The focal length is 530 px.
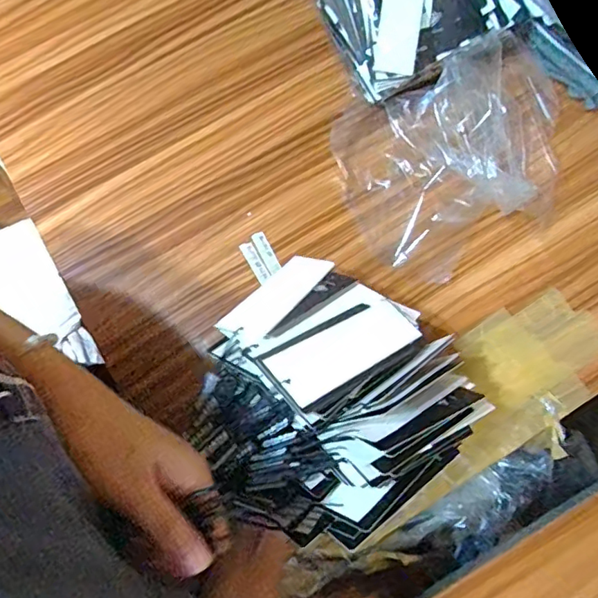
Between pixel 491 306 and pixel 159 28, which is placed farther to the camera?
pixel 159 28

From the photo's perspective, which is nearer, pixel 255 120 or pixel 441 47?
pixel 441 47

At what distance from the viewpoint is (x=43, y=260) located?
791 millimetres

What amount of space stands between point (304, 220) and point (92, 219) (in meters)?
0.214

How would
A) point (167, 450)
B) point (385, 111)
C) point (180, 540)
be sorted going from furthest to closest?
point (385, 111) → point (167, 450) → point (180, 540)

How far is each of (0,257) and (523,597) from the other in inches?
31.01

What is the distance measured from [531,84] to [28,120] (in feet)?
1.734

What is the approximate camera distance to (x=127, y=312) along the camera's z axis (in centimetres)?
50.5

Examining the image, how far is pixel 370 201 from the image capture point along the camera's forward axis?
0.525m

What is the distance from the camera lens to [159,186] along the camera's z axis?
537 millimetres

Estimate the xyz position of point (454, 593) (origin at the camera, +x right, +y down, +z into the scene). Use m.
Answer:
(0.131, 0.249, 0.445)

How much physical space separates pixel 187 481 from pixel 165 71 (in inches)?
17.97

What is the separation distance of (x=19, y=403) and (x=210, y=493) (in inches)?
4.36

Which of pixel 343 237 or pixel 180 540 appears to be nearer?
pixel 180 540

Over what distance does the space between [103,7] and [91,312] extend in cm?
35.0

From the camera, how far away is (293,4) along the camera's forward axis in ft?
1.913

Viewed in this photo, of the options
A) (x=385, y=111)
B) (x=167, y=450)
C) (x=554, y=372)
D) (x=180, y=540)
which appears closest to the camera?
(x=180, y=540)

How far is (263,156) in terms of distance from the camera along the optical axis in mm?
541

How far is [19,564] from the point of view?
7.19 inches

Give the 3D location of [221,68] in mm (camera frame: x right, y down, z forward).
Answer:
(-83, -248, 567)

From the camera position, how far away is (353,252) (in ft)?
1.689

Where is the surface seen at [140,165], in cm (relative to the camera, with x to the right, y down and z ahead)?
(-16.3, -13.7, 54.3)

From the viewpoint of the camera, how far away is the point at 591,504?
17.95 inches
